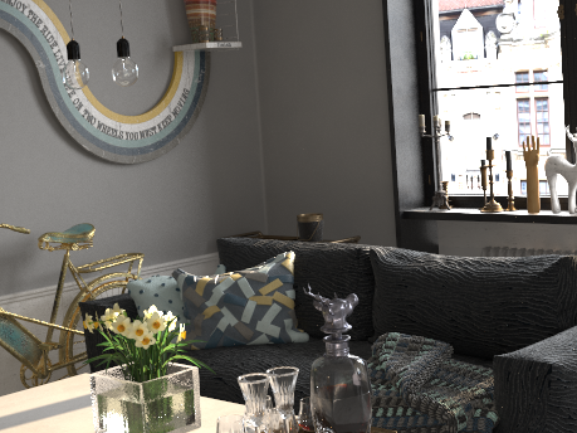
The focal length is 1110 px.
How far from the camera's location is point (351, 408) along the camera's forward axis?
2824 millimetres

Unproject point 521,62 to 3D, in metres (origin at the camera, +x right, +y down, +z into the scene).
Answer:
(8.39, -5.56, 40.07)

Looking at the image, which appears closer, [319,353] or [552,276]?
[552,276]

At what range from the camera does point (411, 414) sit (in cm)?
359

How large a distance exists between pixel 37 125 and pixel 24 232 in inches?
27.3

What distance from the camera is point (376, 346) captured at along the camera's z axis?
13.2ft

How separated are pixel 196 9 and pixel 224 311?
1866mm

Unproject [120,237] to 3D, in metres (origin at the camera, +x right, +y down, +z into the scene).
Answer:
(-0.84, 0.10, 5.56)

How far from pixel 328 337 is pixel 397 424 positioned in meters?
0.83

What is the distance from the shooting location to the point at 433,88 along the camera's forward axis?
18.7ft

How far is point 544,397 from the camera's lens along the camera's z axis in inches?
131

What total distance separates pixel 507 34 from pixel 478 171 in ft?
17.2

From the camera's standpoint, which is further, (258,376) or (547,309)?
(547,309)

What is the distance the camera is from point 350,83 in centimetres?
579

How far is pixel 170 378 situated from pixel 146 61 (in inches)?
115

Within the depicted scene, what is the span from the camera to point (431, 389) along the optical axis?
3677 millimetres

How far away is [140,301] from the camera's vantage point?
4.76 m

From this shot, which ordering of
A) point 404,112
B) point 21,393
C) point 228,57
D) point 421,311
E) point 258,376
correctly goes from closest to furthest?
point 258,376 → point 21,393 → point 421,311 → point 404,112 → point 228,57

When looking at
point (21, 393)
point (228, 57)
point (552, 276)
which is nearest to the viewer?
point (21, 393)

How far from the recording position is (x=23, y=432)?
3190mm

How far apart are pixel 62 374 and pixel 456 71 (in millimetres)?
37883

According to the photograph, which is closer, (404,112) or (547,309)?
(547,309)

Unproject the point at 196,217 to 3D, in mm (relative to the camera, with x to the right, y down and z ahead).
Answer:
(-491, 2, 5941)
